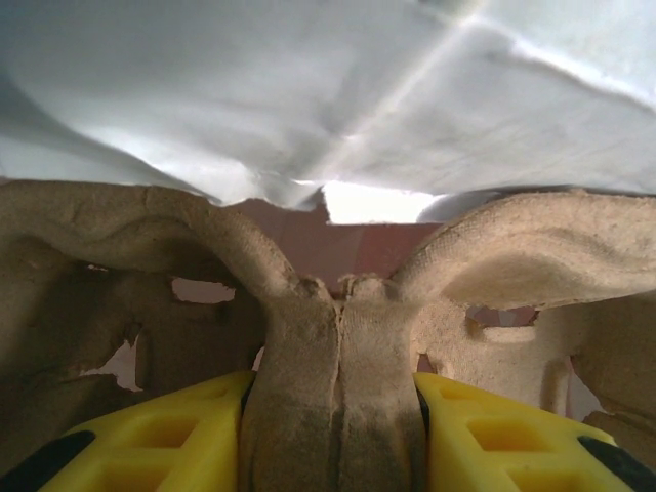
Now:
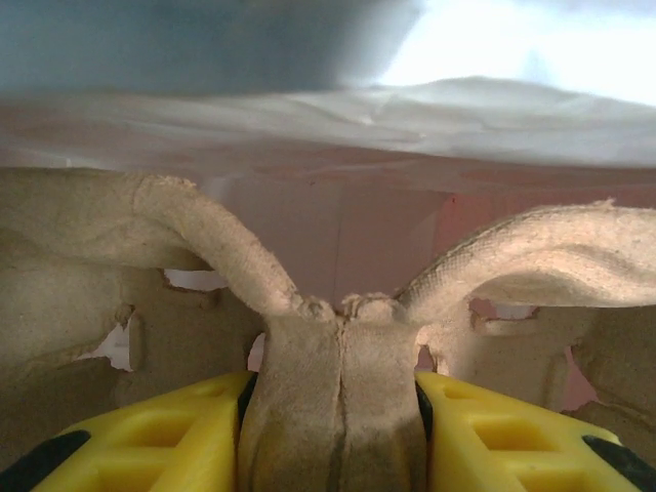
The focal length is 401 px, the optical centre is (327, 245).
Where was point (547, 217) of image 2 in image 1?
moved
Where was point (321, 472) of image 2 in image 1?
moved
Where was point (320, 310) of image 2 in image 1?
moved
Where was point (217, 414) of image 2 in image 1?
on the gripper
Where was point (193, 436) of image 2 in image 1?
on the gripper
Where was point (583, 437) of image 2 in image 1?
on the gripper
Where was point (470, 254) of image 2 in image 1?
moved
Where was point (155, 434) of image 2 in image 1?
on the gripper
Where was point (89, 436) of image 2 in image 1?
on the gripper
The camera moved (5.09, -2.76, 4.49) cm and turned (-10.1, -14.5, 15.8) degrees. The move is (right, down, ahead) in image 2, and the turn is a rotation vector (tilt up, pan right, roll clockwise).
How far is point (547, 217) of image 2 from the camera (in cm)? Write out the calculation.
In image 1: it moved, so can't triangulate
Depth ≈ 7.0 cm
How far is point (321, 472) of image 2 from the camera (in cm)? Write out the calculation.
In image 1: it moved, so can't triangulate
Depth ≈ 6.3 cm
